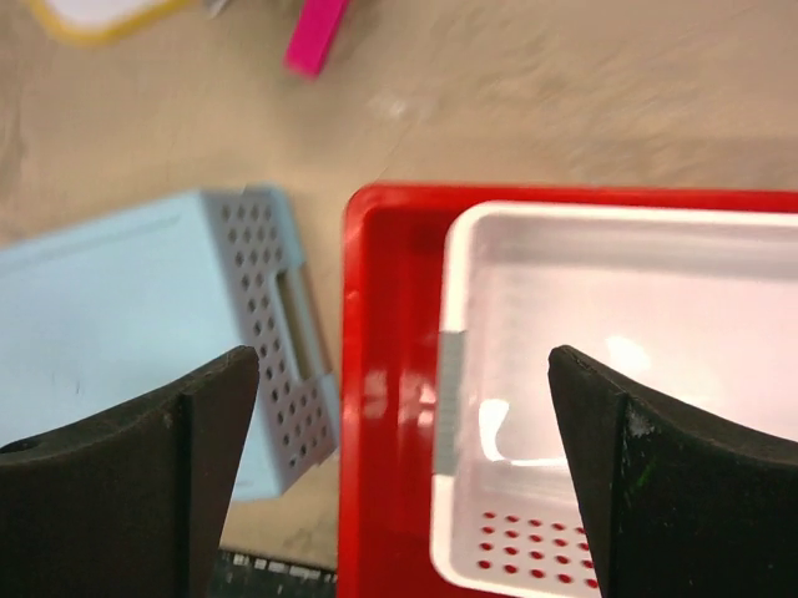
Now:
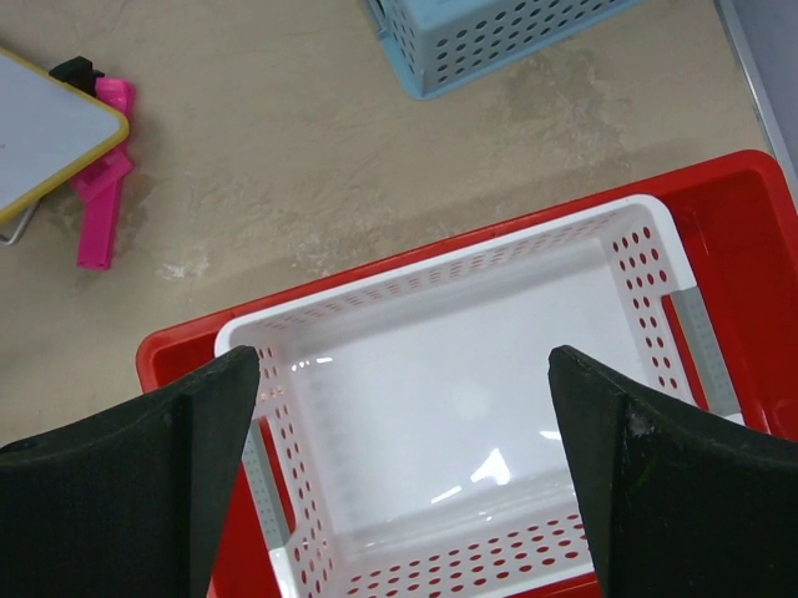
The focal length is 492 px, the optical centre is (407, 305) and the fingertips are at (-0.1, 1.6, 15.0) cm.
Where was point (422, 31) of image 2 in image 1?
out of view
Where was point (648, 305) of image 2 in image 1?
out of view
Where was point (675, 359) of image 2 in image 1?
out of view
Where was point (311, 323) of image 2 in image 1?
[534, 227]
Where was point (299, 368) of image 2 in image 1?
[503, 274]
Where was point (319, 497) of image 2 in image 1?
[476, 419]
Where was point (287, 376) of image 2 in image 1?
[487, 280]
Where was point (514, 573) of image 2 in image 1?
out of view
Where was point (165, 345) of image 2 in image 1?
[380, 204]
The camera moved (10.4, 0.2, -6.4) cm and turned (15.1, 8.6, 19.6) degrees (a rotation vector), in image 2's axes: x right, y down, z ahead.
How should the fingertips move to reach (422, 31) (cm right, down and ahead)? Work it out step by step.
Match in image 1: out of view, so can't triangulate
Estimated depth ~ 32.0 cm
Right of the camera ~ 1.0 cm
Down from the camera ~ -18.1 cm
From the fingertips = (right, down, depth) - fingertips = (1.0, -18.1, 32.0) - (-0.1, 1.6, 15.0) = (1.1, -19.7, 17.0) cm
Between the fingers? no
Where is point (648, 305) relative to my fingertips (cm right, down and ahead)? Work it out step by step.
Match in image 1: out of view, so can't triangulate
Estimated depth ~ 34.1 cm
Right of the camera ~ 16.9 cm
Down from the camera ~ 0.0 cm
From the fingertips = (right, down, depth) - fingertips = (16.9, 0.0, 34.1) - (-0.1, 1.6, 15.0) = (17.0, -1.6, 19.1) cm
Between the fingers? no
